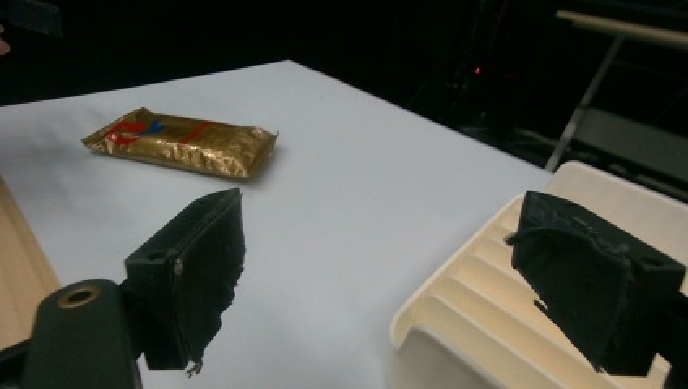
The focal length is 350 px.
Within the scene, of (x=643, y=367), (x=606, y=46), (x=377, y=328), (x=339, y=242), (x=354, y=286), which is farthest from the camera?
(x=606, y=46)

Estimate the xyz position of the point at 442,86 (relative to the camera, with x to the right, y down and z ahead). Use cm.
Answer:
(48.1, -52.3, 171.4)

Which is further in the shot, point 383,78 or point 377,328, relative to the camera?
point 383,78

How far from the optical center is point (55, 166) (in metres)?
0.36

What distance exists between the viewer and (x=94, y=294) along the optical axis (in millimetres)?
62

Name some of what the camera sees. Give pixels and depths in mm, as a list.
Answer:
- tray [518,308]: 207 mm

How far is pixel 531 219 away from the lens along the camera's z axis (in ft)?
0.28

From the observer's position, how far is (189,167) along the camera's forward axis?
1.214ft

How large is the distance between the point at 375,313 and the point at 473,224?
15.8 cm

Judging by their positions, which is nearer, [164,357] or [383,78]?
[164,357]

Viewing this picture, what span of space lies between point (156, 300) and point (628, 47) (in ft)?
6.43

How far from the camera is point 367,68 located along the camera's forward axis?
187.7 centimetres

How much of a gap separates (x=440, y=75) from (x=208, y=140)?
4.847 feet

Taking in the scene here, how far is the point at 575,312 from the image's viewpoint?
0.07 m

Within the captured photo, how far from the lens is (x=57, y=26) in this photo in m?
0.30

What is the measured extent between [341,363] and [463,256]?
0.361 feet

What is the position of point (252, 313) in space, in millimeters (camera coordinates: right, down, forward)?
(-65, 85, 250)

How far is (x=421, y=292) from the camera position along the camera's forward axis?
0.707 feet
